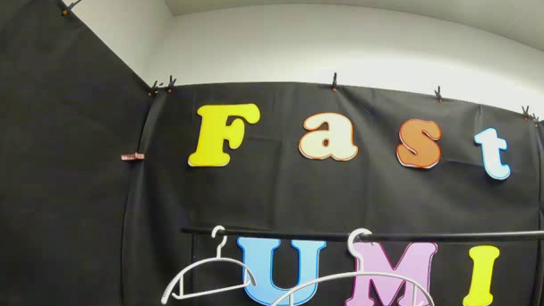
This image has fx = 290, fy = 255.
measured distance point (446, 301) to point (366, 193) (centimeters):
56.6
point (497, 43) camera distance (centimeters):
154.2
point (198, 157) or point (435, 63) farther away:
point (435, 63)
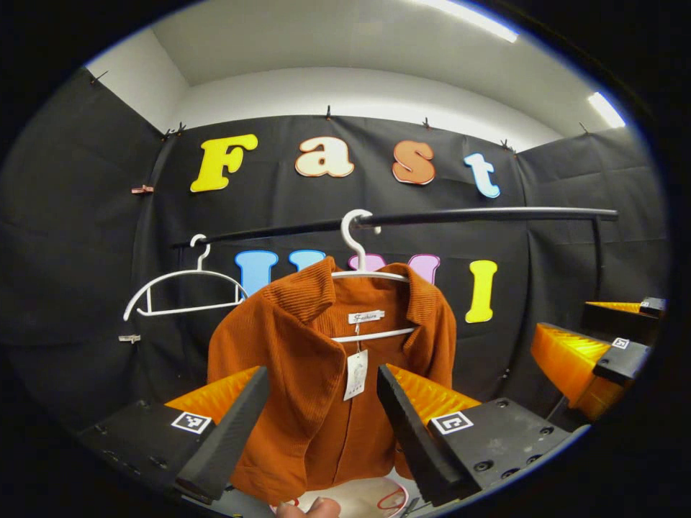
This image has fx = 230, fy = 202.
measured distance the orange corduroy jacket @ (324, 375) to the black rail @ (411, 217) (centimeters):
23.6
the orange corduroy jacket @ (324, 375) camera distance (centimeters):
24.3
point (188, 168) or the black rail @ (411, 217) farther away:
point (188, 168)
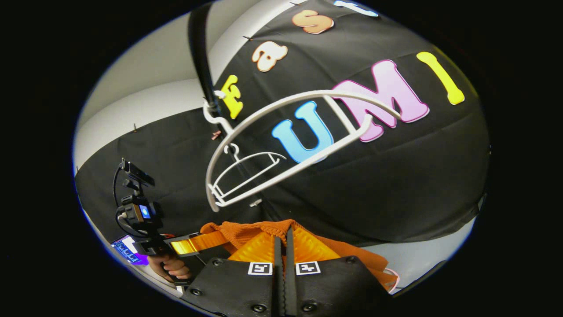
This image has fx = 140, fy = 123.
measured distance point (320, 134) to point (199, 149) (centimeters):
95.6
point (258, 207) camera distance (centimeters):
110.1
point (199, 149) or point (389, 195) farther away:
point (199, 149)
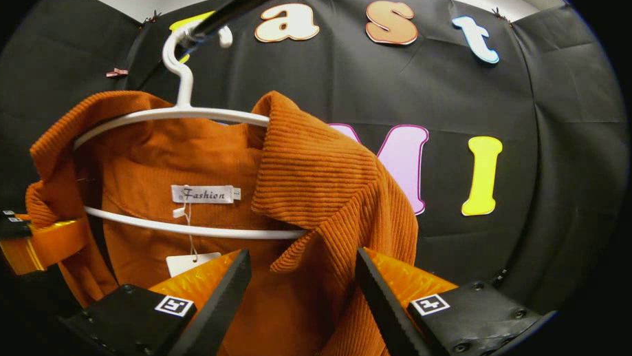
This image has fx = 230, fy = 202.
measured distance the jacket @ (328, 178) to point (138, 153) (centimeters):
15.4
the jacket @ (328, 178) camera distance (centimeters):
13.5
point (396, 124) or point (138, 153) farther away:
point (396, 124)
